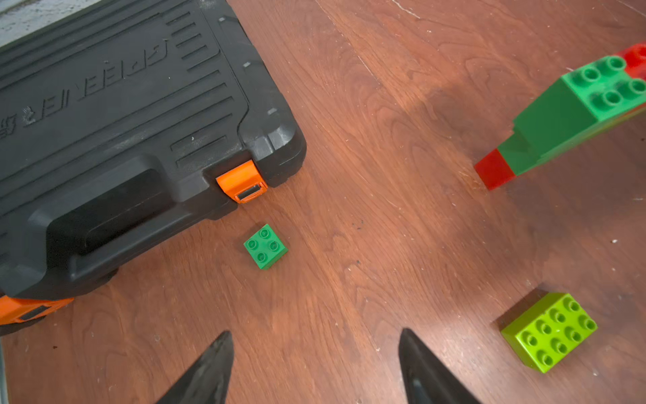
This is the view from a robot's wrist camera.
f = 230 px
Say whether the arm needs to shift left or right to align with the square dark-green brick at (265, 246). -> left
How far does the hand have to reach forward to get level with the square dark-green brick at (265, 246)? In centimetres, please. -> approximately 13.2 cm
